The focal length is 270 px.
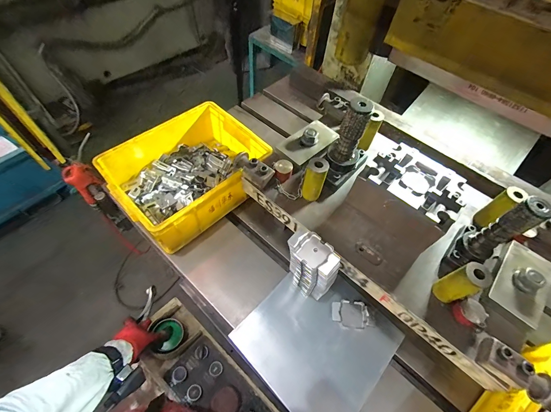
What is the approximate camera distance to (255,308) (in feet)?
1.898

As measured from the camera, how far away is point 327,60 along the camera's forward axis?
0.947 metres

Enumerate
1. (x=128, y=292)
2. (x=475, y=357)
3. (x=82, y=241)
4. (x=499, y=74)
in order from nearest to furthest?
1. (x=499, y=74)
2. (x=475, y=357)
3. (x=128, y=292)
4. (x=82, y=241)

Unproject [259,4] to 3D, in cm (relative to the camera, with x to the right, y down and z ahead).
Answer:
(-11.0, -137.7, 185.0)

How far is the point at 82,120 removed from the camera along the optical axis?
224.3 centimetres

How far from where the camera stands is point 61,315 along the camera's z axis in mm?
1466

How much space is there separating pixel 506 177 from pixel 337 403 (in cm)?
74.0

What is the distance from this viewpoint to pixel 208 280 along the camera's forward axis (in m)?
0.613

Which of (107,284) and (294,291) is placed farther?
(107,284)

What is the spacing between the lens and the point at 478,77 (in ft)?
0.870

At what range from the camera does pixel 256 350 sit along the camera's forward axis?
1.806 feet

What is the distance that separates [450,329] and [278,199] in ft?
1.272

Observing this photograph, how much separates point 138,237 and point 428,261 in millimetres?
1614

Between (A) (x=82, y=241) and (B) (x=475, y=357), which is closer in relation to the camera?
(B) (x=475, y=357)

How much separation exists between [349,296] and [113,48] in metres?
2.738

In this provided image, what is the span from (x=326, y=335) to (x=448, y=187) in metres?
0.381

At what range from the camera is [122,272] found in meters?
1.627

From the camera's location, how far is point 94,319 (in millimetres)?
1517

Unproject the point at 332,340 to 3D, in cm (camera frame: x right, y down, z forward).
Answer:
(12.0, 28.1, 56.6)

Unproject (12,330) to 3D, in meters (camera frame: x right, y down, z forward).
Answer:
(-1.329, 0.630, 1.370)

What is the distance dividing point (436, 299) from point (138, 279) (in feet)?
5.241

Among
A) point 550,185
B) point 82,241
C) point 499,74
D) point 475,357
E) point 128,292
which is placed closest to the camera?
point 499,74
